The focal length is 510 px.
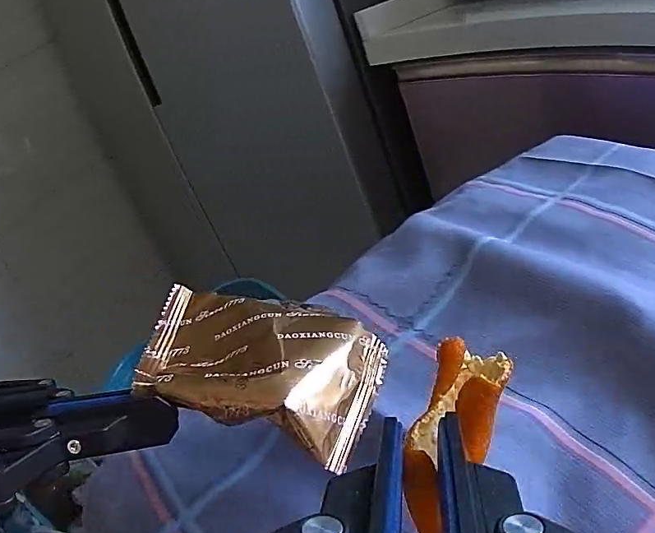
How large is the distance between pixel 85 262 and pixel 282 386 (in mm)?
1398

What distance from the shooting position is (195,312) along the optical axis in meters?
0.20

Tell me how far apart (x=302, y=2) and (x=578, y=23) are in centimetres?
35.6

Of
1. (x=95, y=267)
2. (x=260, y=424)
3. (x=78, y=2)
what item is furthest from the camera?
(x=95, y=267)

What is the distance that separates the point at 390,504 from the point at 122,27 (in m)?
1.10

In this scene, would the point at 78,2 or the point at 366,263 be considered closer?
the point at 366,263

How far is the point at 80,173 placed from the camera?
51.68 inches

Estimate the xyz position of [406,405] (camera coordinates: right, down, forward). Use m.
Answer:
(0.036, 0.064, 0.225)

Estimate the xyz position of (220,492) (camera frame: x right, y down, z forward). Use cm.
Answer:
(-5.6, 10.8, 22.7)

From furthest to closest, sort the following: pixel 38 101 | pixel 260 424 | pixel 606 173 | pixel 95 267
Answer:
pixel 95 267 > pixel 38 101 > pixel 606 173 > pixel 260 424

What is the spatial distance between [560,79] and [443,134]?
0.21m

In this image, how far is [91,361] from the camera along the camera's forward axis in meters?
1.40

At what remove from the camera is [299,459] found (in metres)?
0.22

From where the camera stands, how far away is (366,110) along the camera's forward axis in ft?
2.41

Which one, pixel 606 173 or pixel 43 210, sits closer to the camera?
pixel 606 173

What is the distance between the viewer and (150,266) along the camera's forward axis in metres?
1.51

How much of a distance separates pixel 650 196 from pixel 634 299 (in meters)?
0.12

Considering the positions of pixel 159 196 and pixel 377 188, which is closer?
pixel 377 188

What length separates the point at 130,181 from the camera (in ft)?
4.42

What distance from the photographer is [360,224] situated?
805mm

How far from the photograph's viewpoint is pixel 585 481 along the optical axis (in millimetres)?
159

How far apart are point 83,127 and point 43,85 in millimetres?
179

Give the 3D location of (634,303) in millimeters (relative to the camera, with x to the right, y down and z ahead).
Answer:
(140, 15, 201)
